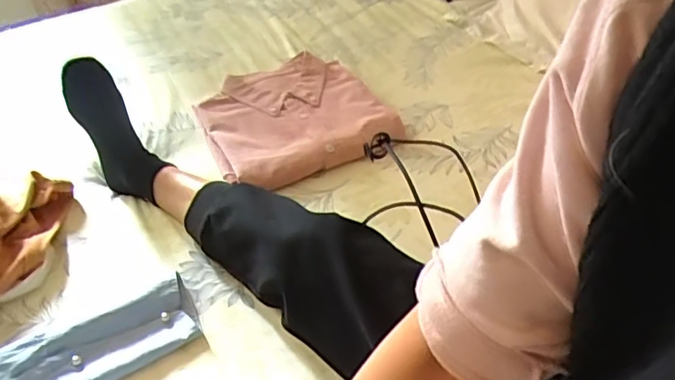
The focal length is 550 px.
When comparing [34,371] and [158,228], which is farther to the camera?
[158,228]

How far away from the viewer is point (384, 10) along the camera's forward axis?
1.267 m

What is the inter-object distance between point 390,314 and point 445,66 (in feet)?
2.274

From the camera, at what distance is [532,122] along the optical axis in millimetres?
275

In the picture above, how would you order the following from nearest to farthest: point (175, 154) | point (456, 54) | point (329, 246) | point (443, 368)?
point (443, 368) → point (329, 246) → point (175, 154) → point (456, 54)

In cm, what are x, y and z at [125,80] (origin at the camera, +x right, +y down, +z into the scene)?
(-42.4, -21.8, 109.4)

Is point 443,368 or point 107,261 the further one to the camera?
point 107,261

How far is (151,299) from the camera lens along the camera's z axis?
651mm

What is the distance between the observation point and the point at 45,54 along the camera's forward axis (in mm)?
1319

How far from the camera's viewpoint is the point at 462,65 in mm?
1074

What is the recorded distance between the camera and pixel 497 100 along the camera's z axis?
3.223 feet

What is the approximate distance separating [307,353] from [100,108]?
0.498 metres

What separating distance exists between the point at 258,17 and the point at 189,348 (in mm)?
866

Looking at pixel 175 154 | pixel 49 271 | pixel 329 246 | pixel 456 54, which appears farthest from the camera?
pixel 456 54

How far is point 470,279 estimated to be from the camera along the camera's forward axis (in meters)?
0.302

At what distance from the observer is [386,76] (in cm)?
103.9

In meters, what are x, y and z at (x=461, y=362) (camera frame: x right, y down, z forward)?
(0.074, 0.104, 0.328)

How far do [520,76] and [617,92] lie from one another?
2.835 feet

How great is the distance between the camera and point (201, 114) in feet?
3.097

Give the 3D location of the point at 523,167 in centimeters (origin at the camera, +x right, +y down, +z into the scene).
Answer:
(9.2, -1.1, 27.1)

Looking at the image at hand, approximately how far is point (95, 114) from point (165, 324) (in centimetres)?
36.8

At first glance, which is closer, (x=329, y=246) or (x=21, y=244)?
(x=329, y=246)

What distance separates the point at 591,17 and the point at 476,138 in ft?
2.176
